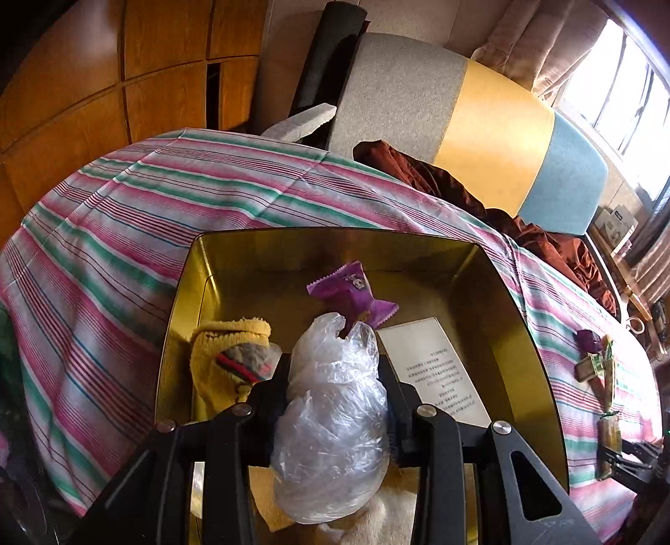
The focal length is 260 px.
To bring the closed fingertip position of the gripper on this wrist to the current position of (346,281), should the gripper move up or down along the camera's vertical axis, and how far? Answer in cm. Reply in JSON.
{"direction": "up", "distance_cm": 4.3}

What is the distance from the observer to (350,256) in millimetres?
235

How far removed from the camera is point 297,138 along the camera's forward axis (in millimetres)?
550

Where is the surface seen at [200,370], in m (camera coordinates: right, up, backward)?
(-0.079, -0.046, -0.133)

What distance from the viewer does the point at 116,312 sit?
174 millimetres

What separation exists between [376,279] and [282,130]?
476 millimetres

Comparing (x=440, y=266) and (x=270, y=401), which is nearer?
(x=270, y=401)

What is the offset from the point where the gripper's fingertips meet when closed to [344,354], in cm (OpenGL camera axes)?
(0.4, 1.2, 3.6)

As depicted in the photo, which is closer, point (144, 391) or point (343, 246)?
point (144, 391)

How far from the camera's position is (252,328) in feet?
0.520

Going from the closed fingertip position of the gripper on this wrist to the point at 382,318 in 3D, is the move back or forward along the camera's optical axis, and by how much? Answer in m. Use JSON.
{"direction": "forward", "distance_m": 0.067}

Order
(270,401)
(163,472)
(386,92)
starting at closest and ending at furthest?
(163,472) < (270,401) < (386,92)

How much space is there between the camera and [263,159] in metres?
0.363

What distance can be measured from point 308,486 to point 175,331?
0.420 feet

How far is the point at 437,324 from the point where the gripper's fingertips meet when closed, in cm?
8.1

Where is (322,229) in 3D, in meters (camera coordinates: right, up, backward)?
(-0.009, 0.052, -0.208)

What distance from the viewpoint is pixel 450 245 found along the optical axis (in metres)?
0.233

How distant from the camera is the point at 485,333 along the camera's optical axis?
0.736 feet

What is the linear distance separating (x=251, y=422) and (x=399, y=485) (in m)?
0.104

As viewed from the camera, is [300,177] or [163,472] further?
[300,177]

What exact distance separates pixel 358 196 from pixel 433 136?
61.0 cm

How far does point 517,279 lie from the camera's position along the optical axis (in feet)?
0.978

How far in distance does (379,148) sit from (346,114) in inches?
18.66

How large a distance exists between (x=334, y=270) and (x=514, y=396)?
0.214 meters

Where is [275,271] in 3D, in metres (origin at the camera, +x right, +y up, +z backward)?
(-0.053, 0.020, -0.233)

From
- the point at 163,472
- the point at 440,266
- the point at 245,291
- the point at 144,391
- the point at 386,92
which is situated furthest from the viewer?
the point at 386,92

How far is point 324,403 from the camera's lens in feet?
0.254
